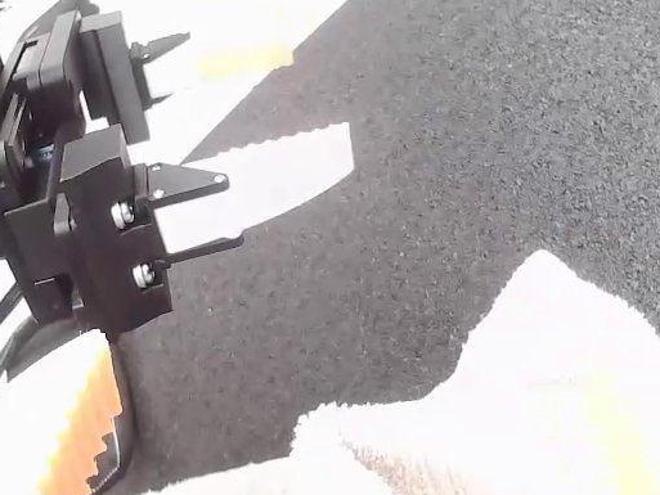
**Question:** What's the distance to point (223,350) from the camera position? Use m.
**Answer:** 0.337 m from the camera.

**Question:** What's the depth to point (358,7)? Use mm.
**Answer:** Estimated at 411 mm.

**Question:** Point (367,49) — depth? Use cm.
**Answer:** Estimated at 38.2 cm.

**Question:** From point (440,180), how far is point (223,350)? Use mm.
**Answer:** 131 mm

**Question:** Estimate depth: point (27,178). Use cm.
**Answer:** It's roughly 19.1 cm from the lens.

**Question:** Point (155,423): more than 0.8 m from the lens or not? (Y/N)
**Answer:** N.

